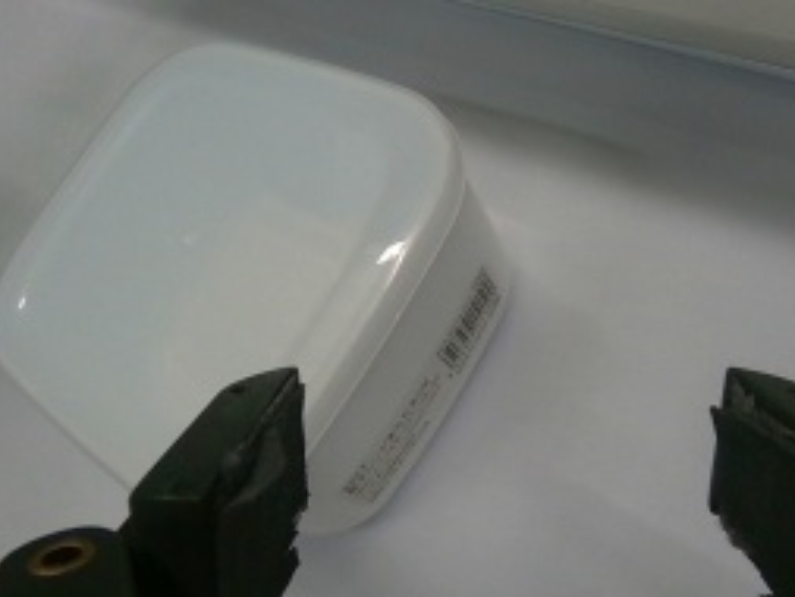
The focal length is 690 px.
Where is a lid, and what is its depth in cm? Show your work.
Pixel: (234, 243)
Edge pixels: (94, 452), (352, 76)
Span in pixels = √((352 − 94)² + (452 − 76)²) = 456 px
Actual span ≈ 11.0 cm
Depth = focal length × actual span ÷ span in pixels = 690 × 11.0 ÷ 456 = 16.6 cm
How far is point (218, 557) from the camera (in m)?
0.07
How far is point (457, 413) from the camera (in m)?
0.20
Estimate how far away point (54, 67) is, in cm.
35.5
